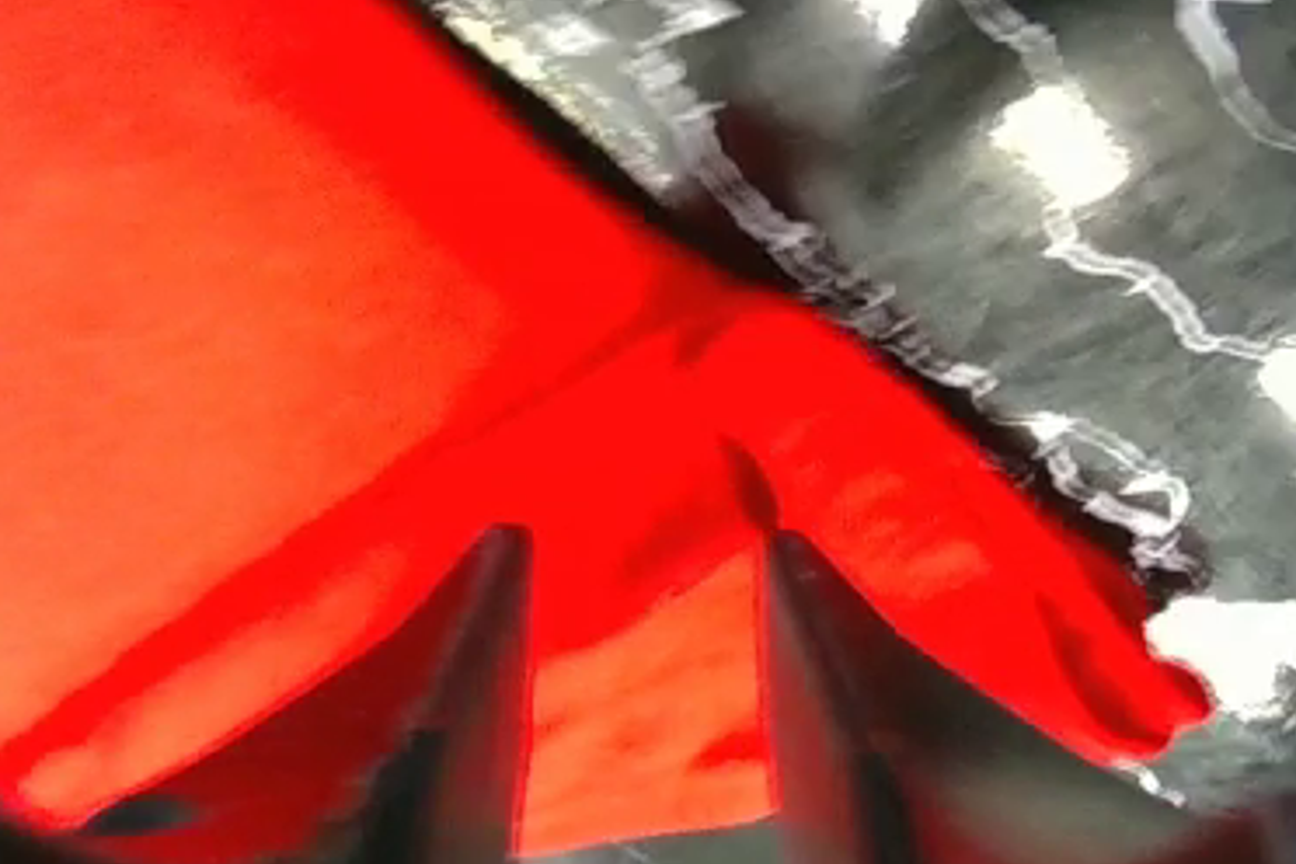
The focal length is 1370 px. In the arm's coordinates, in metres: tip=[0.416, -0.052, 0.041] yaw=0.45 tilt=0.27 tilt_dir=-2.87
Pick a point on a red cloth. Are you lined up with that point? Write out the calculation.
Red cloth: pixel (60, 308)
Going straight down, the gripper lands at: (707, 358)
Gap right in the picture ≈ -0.099 m
Gap up in the picture ≈ -0.017 m, after correcting for the viewing angle (in raw pixels, the point is above the landing spot)
Picture right, in the arm's axes = (cos(yaw), sin(yaw)) = (cos(0.45), sin(0.45)) = (0.900, 0.435)
Picture up, in the arm's axes = (-sin(yaw), cos(yaw)) = (-0.435, 0.900)
Move = gap right · picture right + gap up · picture up = -0.099 · (0.900, 0.435) + (-0.017) · (-0.435, 0.900) = (-0.082, -0.058) m
New position = tip + move = (0.416, -0.052) + (-0.082, -0.058) = (0.334, -0.110) m
Length of the move = √((-0.082)² + (-0.058)²) = 0.100 m
Lined up (within 0.02 m)? 0.100 ≥ 0.02, so no
